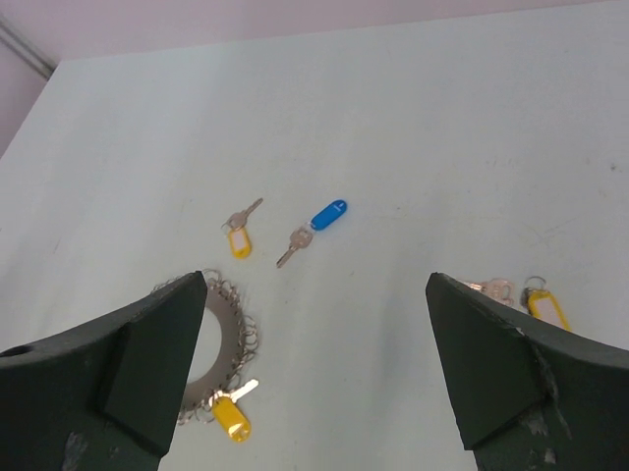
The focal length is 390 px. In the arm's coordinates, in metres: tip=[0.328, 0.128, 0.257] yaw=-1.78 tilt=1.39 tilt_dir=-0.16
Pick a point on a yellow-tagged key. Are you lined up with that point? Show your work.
Yellow-tagged key: at (239, 237)
Spot straight below the gripper: (398, 376)
Gap right in the image ~ -0.170 m
Gap up in the image ~ 0.165 m
Image right, in the arm's axes = (cos(yaw), sin(yaw)) = (cos(-1.78), sin(-1.78)) = (-0.208, -0.978)
Image up, in the arm's axes = (-sin(yaw), cos(yaw)) = (0.978, -0.208)
Move = gap right * image right + gap up * image up = -0.170 * (-0.208, -0.978) + 0.165 * (0.978, -0.208) = (0.197, 0.132) m
New position = tip + move = (0.328, 0.128) + (0.197, 0.132) = (0.525, 0.260) m
Distance to move = sqrt(0.197**2 + 0.132**2) = 0.237 m
Lined up (within 0.02 m)? 0.237 >= 0.02, so no
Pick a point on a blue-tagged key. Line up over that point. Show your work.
Blue-tagged key: at (337, 208)
Spot straight below the gripper: (398, 376)
Gap right in the image ~ -0.047 m
Gap up in the image ~ 0.181 m
Image right, in the arm's axes = (cos(yaw), sin(yaw)) = (cos(-1.78), sin(-1.78)) = (-0.208, -0.978)
Image up, in the arm's axes = (-sin(yaw), cos(yaw)) = (0.978, -0.208)
Move = gap right * image right + gap up * image up = -0.047 * (-0.208, -0.978) + 0.181 * (0.978, -0.208) = (0.187, 0.008) m
New position = tip + move = (0.328, 0.128) + (0.187, 0.008) = (0.515, 0.136) m
Distance to move = sqrt(0.187**2 + 0.008**2) = 0.187 m
Lined up to begin with (within 0.02 m)? 0.187 >= 0.02, so no
